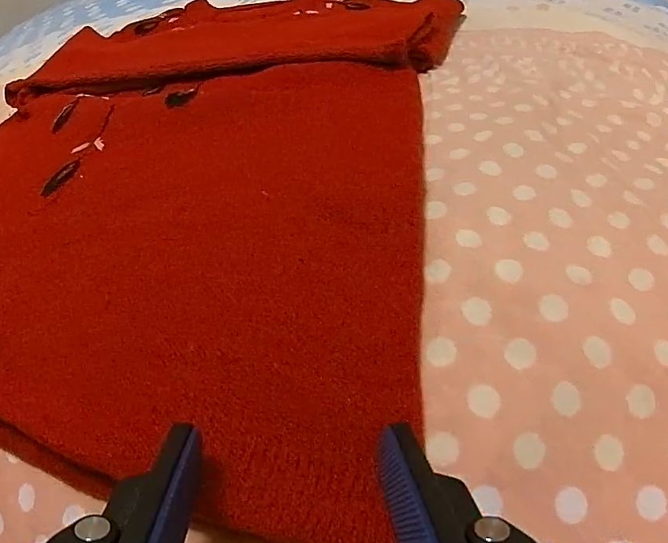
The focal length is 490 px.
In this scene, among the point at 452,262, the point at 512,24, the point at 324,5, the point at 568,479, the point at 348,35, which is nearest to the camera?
the point at 568,479

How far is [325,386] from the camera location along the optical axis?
0.439ft

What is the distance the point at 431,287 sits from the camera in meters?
0.156

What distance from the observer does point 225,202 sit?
0.625 ft

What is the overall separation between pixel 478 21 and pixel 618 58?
5.22 inches

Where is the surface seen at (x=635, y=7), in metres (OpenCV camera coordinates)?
(0.377, -0.330, 0.447)

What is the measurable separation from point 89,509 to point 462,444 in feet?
0.374

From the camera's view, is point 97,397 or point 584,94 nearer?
point 97,397

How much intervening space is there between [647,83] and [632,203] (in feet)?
0.577

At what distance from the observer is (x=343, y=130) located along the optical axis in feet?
0.717

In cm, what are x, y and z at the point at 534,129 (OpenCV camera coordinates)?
(10.0, -7.1, 21.9)

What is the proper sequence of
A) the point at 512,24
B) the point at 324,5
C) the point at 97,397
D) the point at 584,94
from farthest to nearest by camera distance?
the point at 324,5 > the point at 512,24 > the point at 584,94 > the point at 97,397

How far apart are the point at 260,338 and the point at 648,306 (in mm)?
128

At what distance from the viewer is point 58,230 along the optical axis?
0.662 ft

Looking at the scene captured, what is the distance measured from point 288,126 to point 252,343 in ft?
0.403

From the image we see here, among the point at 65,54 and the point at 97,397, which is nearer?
the point at 97,397

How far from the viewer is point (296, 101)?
9.57 inches

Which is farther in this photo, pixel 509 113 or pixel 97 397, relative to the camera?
pixel 509 113

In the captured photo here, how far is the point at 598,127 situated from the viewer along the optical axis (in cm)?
22.0

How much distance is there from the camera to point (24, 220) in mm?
216

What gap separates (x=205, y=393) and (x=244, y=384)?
1.2cm

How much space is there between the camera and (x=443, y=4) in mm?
376

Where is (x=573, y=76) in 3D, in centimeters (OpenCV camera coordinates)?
(16.2, -13.1, 27.8)
